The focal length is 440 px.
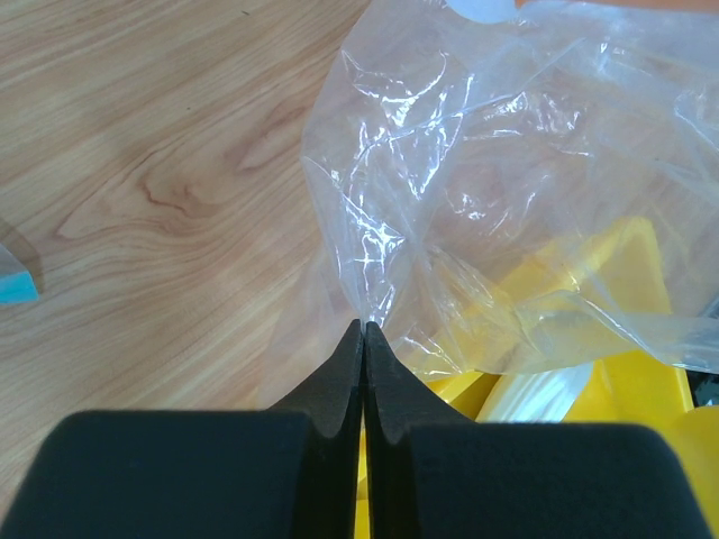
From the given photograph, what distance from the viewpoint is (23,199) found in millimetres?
179

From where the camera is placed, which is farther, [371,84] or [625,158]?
[625,158]

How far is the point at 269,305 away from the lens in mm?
234

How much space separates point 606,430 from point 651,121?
380 millimetres

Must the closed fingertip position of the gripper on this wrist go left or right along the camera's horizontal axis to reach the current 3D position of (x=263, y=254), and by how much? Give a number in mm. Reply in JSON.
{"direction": "left", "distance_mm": 53}

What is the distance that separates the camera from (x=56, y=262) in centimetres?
18.7

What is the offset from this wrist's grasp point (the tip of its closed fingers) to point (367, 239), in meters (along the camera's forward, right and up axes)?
(0.101, 0.002, 0.039)

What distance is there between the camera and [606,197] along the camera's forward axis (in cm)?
33.5

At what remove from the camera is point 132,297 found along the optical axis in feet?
0.67

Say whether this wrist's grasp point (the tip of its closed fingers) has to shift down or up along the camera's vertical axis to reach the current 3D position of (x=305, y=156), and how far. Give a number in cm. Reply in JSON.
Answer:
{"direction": "up", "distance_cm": 8.1}

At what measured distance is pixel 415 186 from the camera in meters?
0.26

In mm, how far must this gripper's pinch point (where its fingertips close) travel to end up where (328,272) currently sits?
100

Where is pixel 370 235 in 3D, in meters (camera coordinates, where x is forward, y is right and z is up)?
(0.251, 0.002, 0.021)

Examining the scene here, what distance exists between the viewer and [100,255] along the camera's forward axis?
19.4 cm

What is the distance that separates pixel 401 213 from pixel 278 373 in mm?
115

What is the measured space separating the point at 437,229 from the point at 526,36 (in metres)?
0.13

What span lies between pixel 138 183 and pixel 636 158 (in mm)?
351

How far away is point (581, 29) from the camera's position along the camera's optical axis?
0.28 metres

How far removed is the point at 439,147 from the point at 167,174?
0.15 m

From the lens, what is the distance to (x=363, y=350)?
0.12 metres

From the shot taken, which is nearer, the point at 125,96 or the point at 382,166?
the point at 125,96

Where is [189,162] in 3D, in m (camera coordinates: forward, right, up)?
(0.205, -0.084, 0.052)

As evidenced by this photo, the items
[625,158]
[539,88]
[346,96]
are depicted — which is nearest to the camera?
[346,96]

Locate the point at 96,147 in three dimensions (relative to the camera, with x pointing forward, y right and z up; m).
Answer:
(0.187, -0.117, 0.054)

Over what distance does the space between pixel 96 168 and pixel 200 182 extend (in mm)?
43

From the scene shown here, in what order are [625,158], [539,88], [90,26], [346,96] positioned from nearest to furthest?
[90,26] < [346,96] < [539,88] < [625,158]

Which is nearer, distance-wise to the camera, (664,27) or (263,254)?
(263,254)
